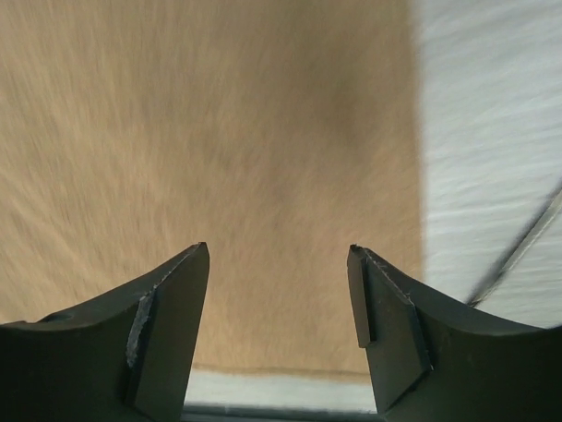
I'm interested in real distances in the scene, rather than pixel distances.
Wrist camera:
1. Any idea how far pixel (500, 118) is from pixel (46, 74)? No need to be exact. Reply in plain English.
The distance separating pixel (500, 118) and pixel (46, 74) is roughly 29 cm.
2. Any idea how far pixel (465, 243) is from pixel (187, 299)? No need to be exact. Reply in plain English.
The distance separating pixel (465, 243) and pixel (187, 299) is roughly 18 cm.
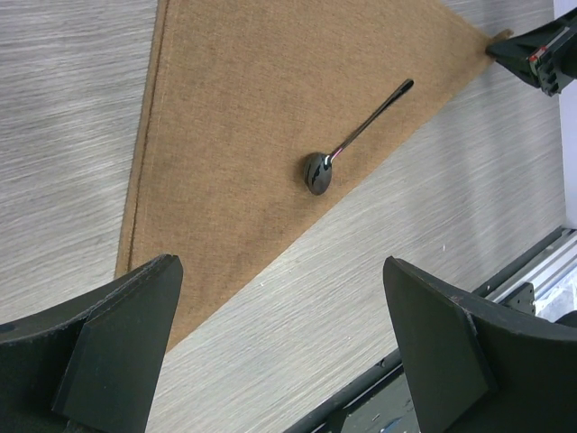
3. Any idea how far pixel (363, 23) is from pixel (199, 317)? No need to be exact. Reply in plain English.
The distance separating pixel (363, 23) and pixel (199, 317) is roughly 35 cm.
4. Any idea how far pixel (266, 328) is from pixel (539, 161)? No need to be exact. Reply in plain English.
The distance separating pixel (266, 328) and pixel (539, 161) is roughly 56 cm.
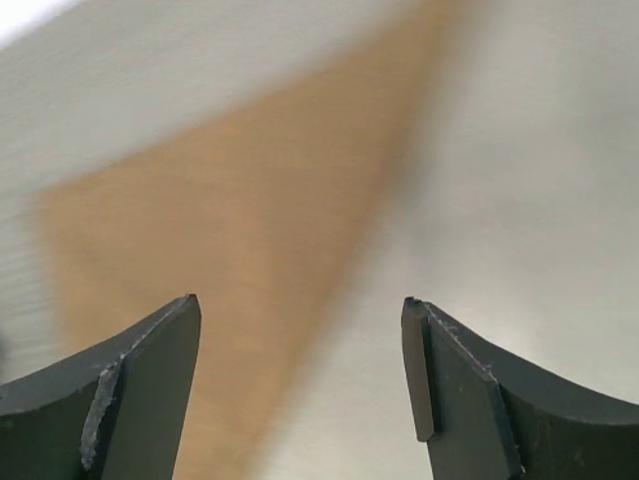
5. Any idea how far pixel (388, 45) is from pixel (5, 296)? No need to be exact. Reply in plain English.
The distance separating pixel (388, 45) and pixel (5, 296) is roughly 46 cm.
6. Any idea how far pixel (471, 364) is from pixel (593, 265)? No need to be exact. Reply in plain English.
The distance separating pixel (471, 364) and pixel (593, 265) is roughly 24 cm.
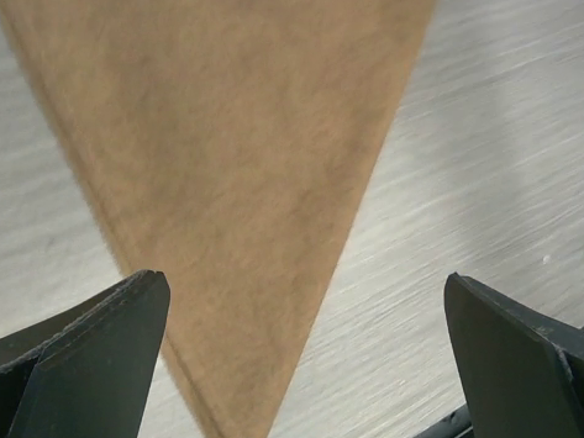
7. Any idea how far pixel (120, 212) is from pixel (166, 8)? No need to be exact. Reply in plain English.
The distance separating pixel (120, 212) and pixel (166, 8) is roughly 13 cm.
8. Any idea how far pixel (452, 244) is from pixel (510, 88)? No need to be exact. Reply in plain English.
The distance separating pixel (452, 244) and pixel (510, 88) is roughly 15 cm.
